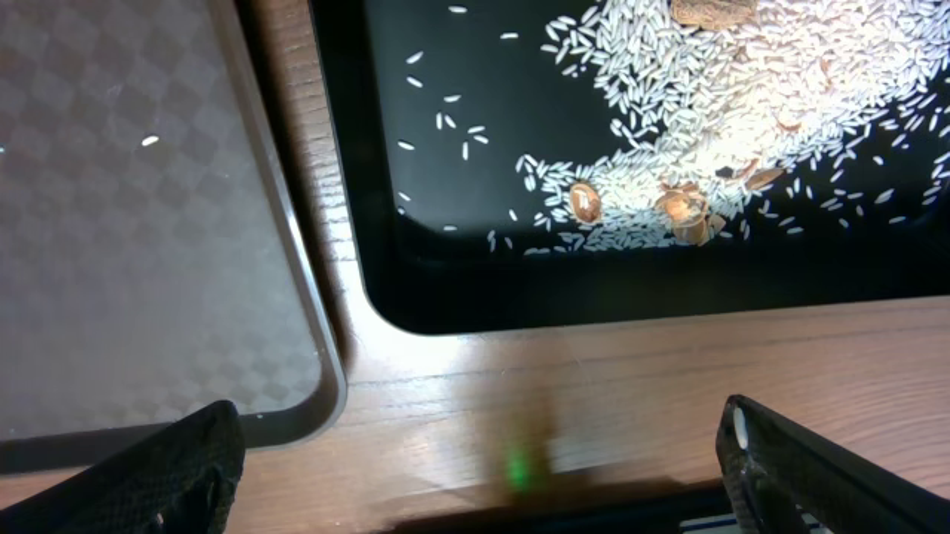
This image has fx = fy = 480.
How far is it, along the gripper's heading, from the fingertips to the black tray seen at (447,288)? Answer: Roughly 4.6 inches ahead of the tips.
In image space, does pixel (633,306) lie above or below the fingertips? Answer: In the picture, pixel (633,306) is above the fingertips.
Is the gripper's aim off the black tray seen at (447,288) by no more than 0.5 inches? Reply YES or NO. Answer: NO
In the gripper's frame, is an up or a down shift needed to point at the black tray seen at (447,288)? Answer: Move down.
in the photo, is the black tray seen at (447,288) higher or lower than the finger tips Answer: The black tray seen at (447,288) is higher in the photo.
